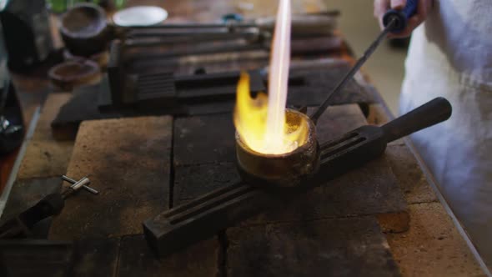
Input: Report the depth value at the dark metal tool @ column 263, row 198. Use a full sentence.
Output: The camera sees the dark metal tool @ column 263, row 198 at a depth of 80.3cm.
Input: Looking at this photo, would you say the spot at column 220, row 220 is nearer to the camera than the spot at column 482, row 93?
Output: Yes
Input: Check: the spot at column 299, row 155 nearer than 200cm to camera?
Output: Yes
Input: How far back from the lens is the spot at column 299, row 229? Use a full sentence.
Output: The distance from the camera to the spot at column 299, row 229 is 79.6cm.
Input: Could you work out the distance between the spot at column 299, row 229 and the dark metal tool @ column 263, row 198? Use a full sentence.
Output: The spot at column 299, row 229 and the dark metal tool @ column 263, row 198 sit about 5.0cm from each other.
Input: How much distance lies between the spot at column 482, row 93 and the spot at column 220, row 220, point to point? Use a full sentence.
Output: As the crow flies, the spot at column 482, row 93 to the spot at column 220, row 220 is 37.0cm.
